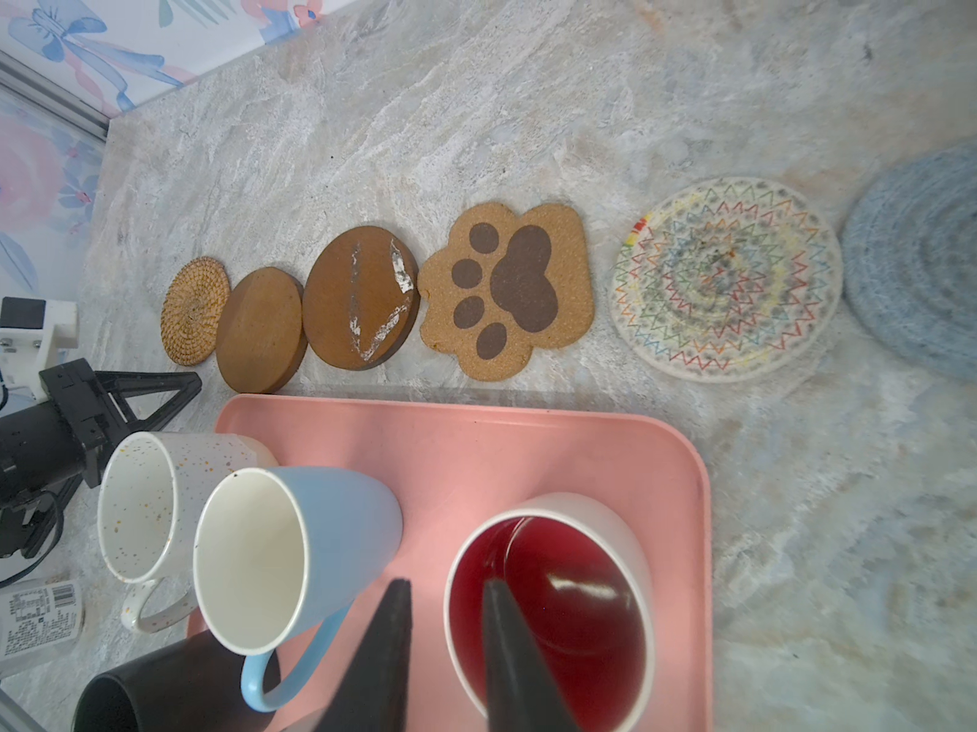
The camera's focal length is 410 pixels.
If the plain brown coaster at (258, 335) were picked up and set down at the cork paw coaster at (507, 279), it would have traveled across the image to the right.
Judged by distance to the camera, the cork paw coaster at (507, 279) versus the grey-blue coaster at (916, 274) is farther.
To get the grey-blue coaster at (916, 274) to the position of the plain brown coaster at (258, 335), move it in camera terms 39 centimeters to the left, 1 centimeter down and 19 centimeters forward.
